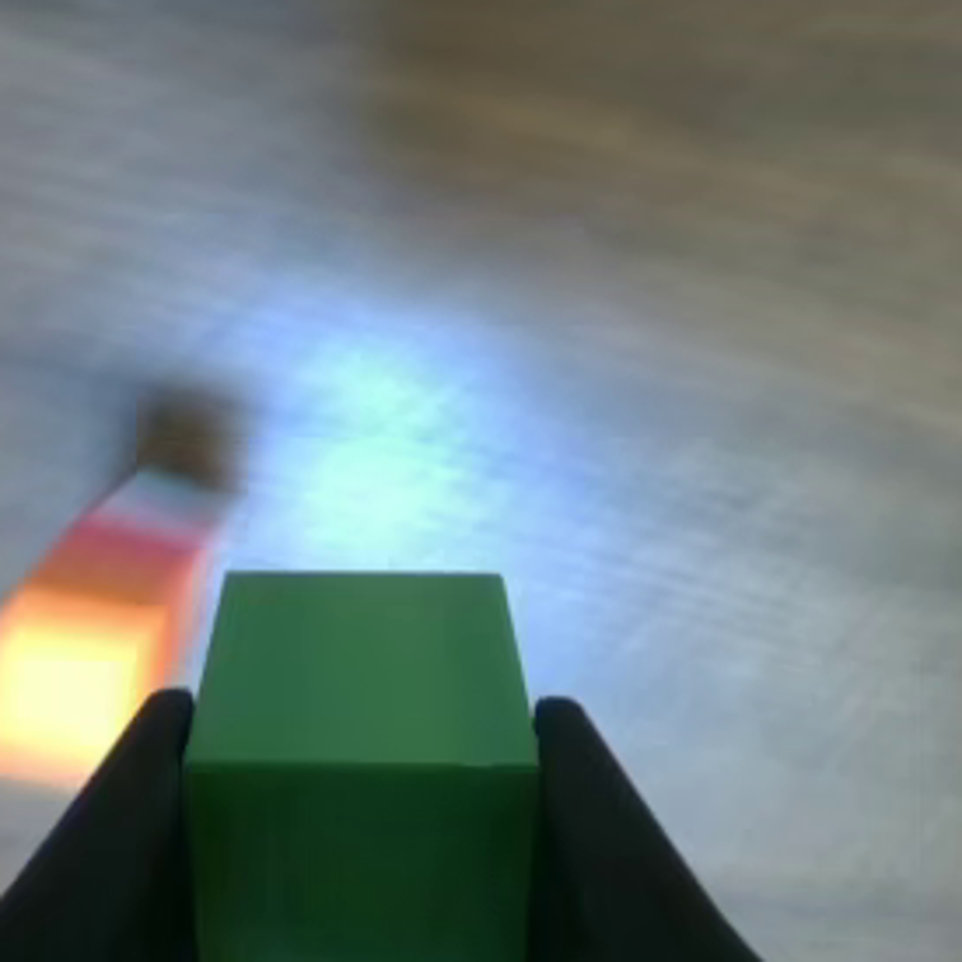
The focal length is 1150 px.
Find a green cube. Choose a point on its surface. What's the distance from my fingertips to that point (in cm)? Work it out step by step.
Where the fingertips would meet: pixel (358, 759), depth: about 9.9 cm
Green cube: pixel (365, 750), depth: about 8.3 cm
Ahead = object depth - fingertip depth = 8.3 - 9.9 = -1.6 cm
Right of the fingertips: about 0.0 cm
Down from the fingertips: about -0.6 cm
Distance = sqrt(ahead^2 + right^2 + down^2) = sqrt((-1.6)^2 + 0.0^2 + (-0.6)^2) = 1.7 cm
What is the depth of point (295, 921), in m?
0.085
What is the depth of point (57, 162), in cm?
23.9
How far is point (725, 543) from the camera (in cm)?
24.6
